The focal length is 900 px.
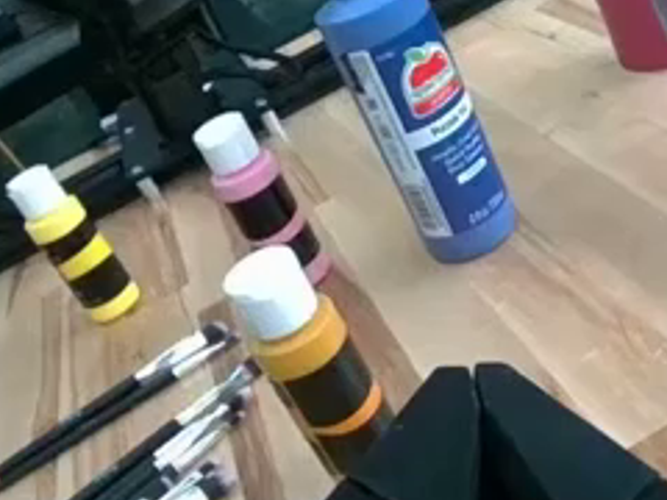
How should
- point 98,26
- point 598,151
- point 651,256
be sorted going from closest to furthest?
point 651,256
point 598,151
point 98,26

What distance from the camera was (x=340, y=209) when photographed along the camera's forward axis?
1.816ft

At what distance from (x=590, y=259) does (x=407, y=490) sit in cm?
35.1

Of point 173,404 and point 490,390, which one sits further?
point 173,404

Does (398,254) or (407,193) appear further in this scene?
(398,254)

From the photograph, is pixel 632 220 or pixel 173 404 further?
pixel 173 404

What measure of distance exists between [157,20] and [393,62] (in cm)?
31.3

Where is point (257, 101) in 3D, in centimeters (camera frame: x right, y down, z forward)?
(-5.8, -11.7, 71.4)

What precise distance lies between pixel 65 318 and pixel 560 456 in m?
0.559

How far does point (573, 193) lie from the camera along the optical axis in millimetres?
454

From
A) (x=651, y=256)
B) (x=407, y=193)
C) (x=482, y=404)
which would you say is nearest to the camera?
(x=482, y=404)

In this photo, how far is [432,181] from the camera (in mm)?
423

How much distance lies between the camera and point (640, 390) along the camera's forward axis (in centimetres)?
32.6

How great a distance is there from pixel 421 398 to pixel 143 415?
0.391 metres

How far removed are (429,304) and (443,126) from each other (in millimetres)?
85

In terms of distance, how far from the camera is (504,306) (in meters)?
0.404

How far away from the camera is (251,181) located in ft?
1.517

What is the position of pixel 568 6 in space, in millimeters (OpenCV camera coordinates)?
(176, -182, 659)

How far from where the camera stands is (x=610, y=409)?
0.324 metres

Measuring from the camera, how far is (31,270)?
2.285 ft

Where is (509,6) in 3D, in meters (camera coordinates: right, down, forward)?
(0.143, -0.196, 0.715)

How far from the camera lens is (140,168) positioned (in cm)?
70.5

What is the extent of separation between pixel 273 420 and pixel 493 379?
1.054ft
